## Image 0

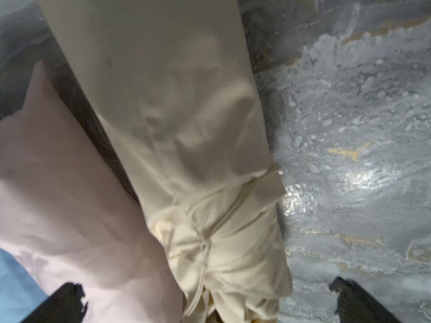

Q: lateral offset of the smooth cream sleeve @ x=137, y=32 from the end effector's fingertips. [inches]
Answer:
0.8 left
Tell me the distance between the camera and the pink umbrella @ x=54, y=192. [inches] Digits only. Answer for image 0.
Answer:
4.8
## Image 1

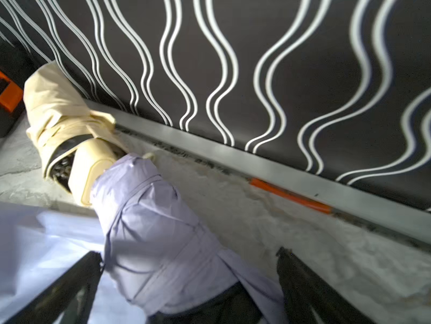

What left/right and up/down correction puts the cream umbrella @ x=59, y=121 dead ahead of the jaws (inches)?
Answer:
4.7 left, 1.7 up
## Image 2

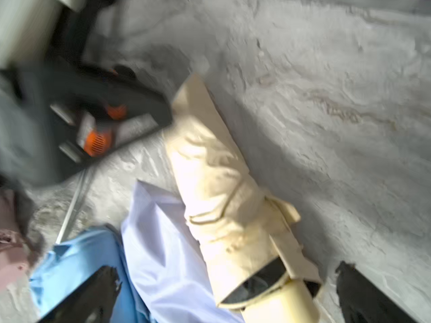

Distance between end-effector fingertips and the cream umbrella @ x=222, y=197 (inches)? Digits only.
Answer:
2.5
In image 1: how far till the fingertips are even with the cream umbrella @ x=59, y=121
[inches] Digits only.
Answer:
3.9
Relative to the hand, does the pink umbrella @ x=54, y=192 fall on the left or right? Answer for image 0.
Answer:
left
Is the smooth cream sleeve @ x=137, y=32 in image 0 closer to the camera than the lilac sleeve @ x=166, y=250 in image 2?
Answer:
yep
